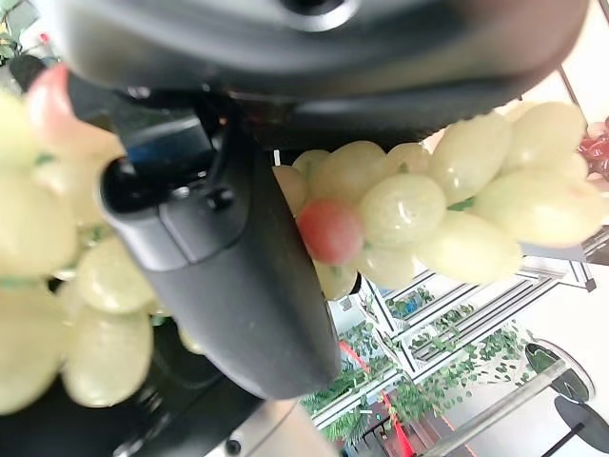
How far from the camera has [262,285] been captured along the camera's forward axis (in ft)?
0.215

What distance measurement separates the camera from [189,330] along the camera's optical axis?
0.231ft

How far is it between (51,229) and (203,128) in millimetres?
61

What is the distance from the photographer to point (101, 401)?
0.269 feet

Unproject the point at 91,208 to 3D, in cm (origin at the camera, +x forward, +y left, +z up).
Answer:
(8.2, 6.0, 0.9)

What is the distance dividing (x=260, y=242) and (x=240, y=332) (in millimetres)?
24

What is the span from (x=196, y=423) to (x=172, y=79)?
125mm

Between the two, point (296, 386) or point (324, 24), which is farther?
point (296, 386)

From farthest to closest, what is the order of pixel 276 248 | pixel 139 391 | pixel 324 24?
pixel 139 391 > pixel 276 248 > pixel 324 24

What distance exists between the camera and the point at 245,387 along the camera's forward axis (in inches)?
3.19

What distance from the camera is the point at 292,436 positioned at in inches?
5.65

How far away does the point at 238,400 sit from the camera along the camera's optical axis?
12.4 centimetres

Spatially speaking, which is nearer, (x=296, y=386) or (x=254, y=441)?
(x=296, y=386)

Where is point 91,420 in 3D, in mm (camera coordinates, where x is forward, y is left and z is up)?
(96, 71, -61)

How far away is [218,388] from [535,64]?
14.1 cm

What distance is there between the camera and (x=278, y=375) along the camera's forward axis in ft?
0.263

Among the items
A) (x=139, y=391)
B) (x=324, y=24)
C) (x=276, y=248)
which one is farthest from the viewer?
(x=139, y=391)

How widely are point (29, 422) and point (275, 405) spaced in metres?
0.090

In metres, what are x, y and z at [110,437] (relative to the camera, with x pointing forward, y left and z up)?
(0.098, 0.066, -0.069)

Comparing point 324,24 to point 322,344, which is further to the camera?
point 322,344

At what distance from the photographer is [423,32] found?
42mm

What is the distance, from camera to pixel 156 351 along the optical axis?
0.354 feet

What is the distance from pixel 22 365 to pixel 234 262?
0.220 ft
